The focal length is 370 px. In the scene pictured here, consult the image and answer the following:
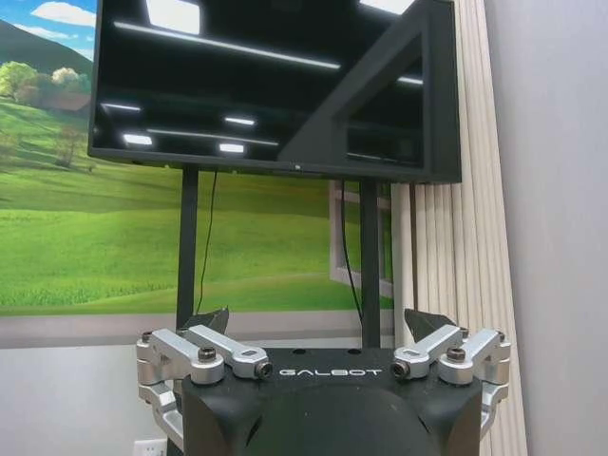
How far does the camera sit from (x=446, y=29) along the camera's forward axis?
1.07m

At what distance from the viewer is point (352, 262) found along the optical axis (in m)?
1.19

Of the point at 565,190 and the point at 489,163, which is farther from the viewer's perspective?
the point at 489,163

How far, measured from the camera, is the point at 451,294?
109.2 centimetres

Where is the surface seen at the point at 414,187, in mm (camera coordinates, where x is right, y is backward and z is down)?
(346, -1120, -130)

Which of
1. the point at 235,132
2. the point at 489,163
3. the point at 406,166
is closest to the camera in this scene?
the point at 235,132

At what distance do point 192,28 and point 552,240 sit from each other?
1114 millimetres

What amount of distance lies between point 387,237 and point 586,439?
0.73 metres

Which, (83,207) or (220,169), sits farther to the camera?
(83,207)

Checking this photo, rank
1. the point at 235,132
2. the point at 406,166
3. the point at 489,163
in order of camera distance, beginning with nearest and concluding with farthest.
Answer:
the point at 235,132, the point at 406,166, the point at 489,163

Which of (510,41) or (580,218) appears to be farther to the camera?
(510,41)

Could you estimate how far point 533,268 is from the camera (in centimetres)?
109.6

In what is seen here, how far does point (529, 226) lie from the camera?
1109 millimetres

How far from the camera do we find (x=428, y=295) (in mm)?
1077

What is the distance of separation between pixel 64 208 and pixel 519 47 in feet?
4.77

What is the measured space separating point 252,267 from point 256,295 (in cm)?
8.6

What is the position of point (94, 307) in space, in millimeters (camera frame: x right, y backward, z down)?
(-568, -1020, 212)

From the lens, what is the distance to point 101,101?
83.2cm

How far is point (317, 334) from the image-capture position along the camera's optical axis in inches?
44.80

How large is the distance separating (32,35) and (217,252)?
824 millimetres

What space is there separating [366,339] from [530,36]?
104.0 centimetres

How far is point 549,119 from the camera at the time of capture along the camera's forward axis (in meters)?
1.05

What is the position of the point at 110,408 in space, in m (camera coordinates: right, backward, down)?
(-0.514, -1.000, 0.482)
